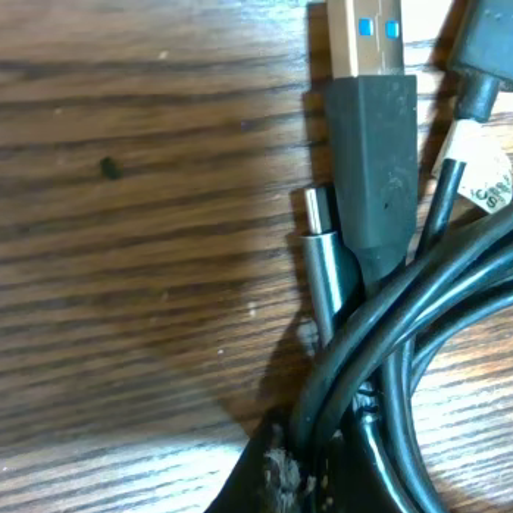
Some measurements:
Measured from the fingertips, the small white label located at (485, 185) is 2.3 inches away.
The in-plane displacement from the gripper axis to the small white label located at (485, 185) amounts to 1.2 inches right and 1.9 inches up.
